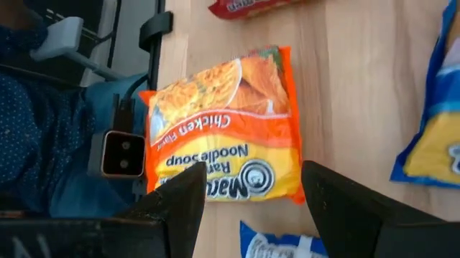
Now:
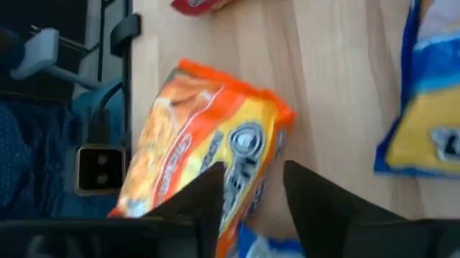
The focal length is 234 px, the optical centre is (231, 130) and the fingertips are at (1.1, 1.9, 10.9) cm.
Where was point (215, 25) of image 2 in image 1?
[247, 32]
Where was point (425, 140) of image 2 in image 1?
[442, 155]
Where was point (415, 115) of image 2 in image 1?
[435, 132]
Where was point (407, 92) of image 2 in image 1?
[429, 110]
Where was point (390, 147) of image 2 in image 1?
[409, 159]
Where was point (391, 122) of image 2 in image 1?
[411, 137]
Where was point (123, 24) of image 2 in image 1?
[155, 20]
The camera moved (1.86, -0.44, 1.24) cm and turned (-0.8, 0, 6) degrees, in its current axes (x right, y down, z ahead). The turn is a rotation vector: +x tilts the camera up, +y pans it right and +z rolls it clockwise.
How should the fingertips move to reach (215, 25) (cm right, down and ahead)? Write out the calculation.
Match in image 1: (247, 32)
Lens distortion: small
Without the rotation = (247, 32) rotated by (0.8, 0, -6) degrees = (237, 27)
Shift in x = 237 - 215 = 22 px
Pixels from centre = 237 - 231 = 6 px
Depth = (focal length * move right - pixels from centre * move ahead) / shift = (234 * 1.86 - 6 * 1.24) / 22 = (435.24 - 7.44) / 22 = 427.8 / 22 = 19.4 cm
Right of the camera = (x - centre x) * depth / focal length = (215 - 231) * 19.4 / 234 = -1.3 cm
Down from the camera = (y - centre y) * depth / focal length = (25 - 130) * 19.4 / 234 = -8.7 cm
From the fingertips = (right, down, depth) - fingertips = (-1.3, -8.7, 19.4) - (1.1, 1.9, 10.9) = (-2.4, -10.6, 8.5) cm
Between the fingers? no
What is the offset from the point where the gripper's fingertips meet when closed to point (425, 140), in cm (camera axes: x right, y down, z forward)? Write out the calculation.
Match in image 1: (442, 155)
Lens distortion: small
Without the rotation = (442, 155) rotated by (0.8, 0, -6) degrees = (443, 130)
Shift in x = 443 - 425 = 18 px
Pixels from centre = 443 - 231 = 212 px
Depth = (focal length * move right - pixels from centre * move ahead) / shift = (234 * 1.86 - 212 * 1.24) / 18 = (435.24 - 262.88) / 18 = 172.36 / 18 = 9.6 cm
Right of the camera = (x - centre x) * depth / focal length = (425 - 231) * 9.6 / 234 = 8.0 cm
Down from the camera = (y - centre y) * depth / focal length = (140 - 130) * 9.6 / 234 = 0.4 cm
From the fingertips = (right, down, depth) - fingertips = (8.0, 0.4, 9.6) - (1.1, 1.9, 10.9) = (6.9, -1.5, -1.3) cm
Between the fingers? no
